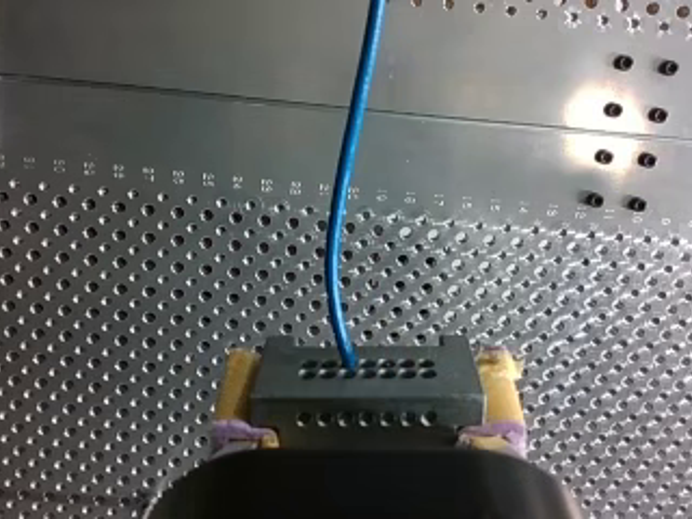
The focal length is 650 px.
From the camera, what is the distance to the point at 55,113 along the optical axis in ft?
1.438

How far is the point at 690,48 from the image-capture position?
42.1 centimetres

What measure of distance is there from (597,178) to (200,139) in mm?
272

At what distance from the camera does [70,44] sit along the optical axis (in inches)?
16.77

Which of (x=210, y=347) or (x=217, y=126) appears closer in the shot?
(x=217, y=126)

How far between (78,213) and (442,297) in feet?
0.858

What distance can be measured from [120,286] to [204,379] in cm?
9.2

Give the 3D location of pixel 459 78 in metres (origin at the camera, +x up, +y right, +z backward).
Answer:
(0.118, 0.074, -0.428)

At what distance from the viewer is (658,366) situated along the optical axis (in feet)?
1.589

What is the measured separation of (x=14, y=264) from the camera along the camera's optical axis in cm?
46.8

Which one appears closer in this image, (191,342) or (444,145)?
(444,145)

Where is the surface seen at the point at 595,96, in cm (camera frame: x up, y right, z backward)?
(10.7, 16.5, -43.0)

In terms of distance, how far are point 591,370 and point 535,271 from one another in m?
0.093

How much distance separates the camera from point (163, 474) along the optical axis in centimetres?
51.8

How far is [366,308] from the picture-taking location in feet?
1.557

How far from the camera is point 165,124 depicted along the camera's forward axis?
439mm

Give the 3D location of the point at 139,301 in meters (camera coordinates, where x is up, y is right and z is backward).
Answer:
(-0.031, -0.150, -0.476)

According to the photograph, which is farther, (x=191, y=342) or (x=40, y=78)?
(x=191, y=342)

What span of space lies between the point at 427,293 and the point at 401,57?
0.537 feet

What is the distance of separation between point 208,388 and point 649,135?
1.188ft

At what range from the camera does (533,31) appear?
42.0cm
